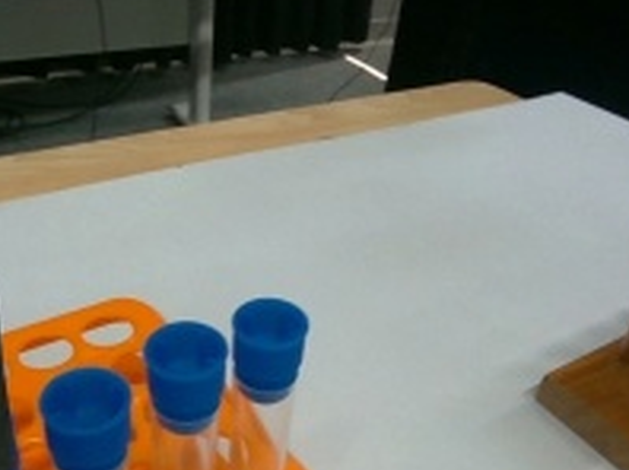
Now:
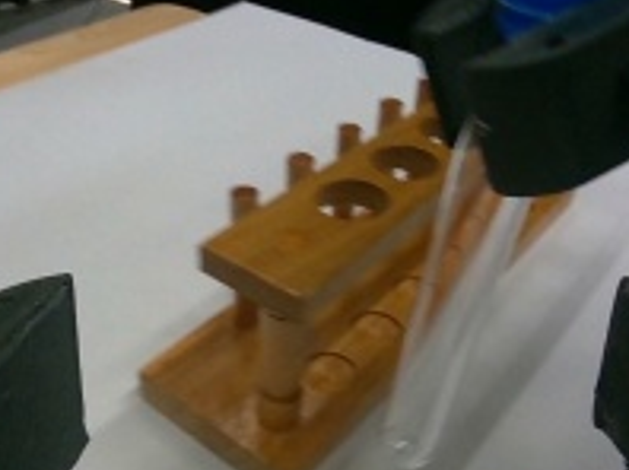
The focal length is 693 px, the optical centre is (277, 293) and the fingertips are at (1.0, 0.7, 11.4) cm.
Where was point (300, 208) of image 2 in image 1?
out of view
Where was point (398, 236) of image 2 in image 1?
out of view
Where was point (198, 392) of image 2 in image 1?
[598, 403]
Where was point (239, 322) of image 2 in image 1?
[625, 355]
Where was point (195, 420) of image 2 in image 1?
[593, 425]
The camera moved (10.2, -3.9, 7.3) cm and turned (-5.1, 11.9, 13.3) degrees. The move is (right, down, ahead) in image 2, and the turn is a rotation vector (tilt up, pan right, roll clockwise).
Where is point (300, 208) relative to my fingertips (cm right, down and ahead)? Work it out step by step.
Match in image 1: out of view, so can't triangulate
Depth by eye ≈ 19.8 cm
Right of the camera = (x - centre x) × depth / focal length = (300 - 277) × 19.8 / 693 = 0.7 cm
Down from the camera = (y - centre y) × depth / focal length = (208 - 293) × 19.8 / 693 = -2.4 cm
Offset = (right, down, depth) - fingertips = (0.7, -2.4, 19.8) - (1.0, 0.7, 11.4) = (-0.3, -3.1, 8.4) cm
Would the fingertips close on that exact spot? no
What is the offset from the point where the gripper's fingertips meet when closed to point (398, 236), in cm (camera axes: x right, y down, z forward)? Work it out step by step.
Match in image 1: out of view, so can't triangulate
Depth by eye ≈ 19.9 cm
Right of the camera = (x - centre x) × depth / focal length = (398 - 277) × 19.9 / 693 = 3.5 cm
Down from the camera = (y - centre y) × depth / focal length = (236 - 293) × 19.9 / 693 = -1.6 cm
Offset = (right, down, depth) - fingertips = (3.5, -1.6, 19.9) - (1.0, 0.7, 11.4) = (2.5, -2.3, 8.5) cm
Would the fingertips close on that exact spot? no
